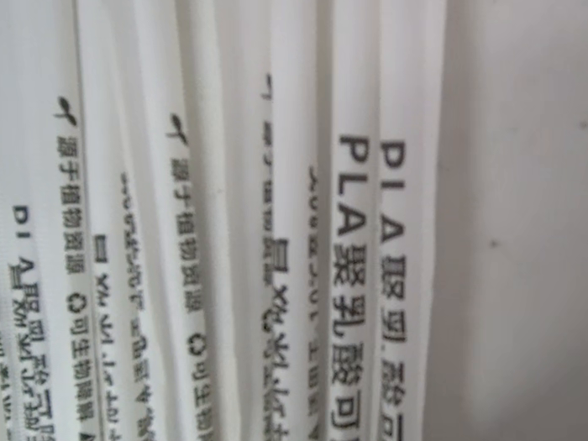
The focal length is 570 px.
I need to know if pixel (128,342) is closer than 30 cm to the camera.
yep
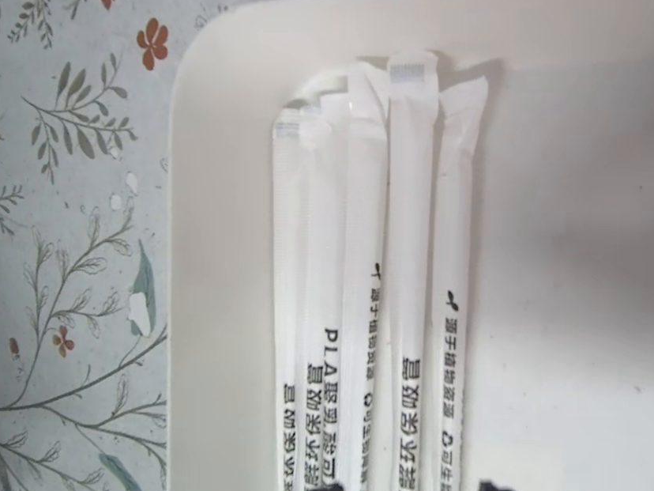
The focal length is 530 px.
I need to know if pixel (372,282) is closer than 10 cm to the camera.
nope
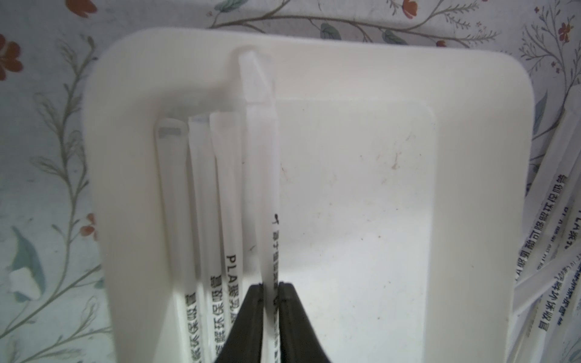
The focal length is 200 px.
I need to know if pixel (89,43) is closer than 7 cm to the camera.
nope
